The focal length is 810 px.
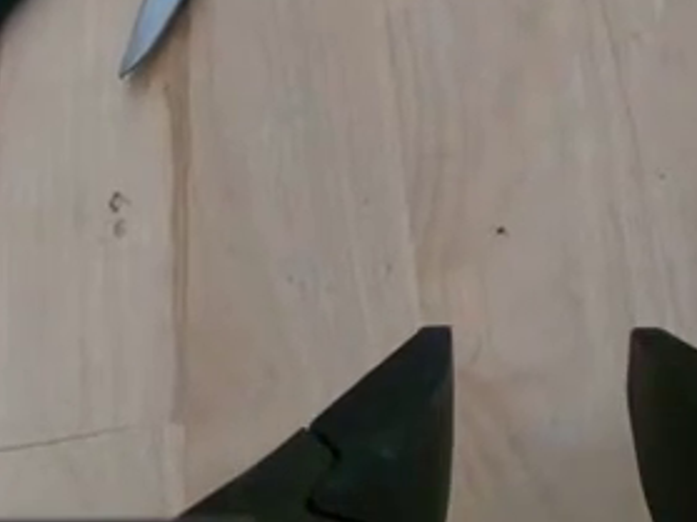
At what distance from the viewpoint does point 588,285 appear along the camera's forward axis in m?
0.15

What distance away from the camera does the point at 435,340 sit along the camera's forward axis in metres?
0.10

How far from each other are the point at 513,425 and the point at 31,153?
0.12m

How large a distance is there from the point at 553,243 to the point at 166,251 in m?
0.08

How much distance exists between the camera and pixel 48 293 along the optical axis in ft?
0.58

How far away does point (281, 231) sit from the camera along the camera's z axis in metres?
0.17

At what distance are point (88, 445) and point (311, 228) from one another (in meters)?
0.06

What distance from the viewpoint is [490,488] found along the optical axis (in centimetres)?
13.9

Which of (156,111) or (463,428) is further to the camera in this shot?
(156,111)

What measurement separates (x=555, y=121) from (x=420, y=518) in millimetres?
104

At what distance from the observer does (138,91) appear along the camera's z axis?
0.19 meters

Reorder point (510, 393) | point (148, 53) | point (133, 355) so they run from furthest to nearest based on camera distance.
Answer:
point (148, 53) → point (133, 355) → point (510, 393)

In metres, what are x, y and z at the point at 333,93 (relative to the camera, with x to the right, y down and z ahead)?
(-0.003, -0.036, 0.175)

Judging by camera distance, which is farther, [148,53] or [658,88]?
[148,53]

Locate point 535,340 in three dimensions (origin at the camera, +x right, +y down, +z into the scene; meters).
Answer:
(0.034, 0.015, 0.145)

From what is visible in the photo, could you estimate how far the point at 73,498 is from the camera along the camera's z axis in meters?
0.16

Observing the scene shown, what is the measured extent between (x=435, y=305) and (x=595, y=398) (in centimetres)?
3.4

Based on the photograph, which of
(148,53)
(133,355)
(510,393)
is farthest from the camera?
(148,53)

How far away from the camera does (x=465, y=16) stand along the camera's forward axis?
0.568ft

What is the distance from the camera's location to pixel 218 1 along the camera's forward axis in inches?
7.55

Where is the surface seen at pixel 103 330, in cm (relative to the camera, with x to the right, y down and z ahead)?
(-4.8, 1.4, 16.9)

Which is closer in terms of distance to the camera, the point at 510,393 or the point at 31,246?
the point at 510,393
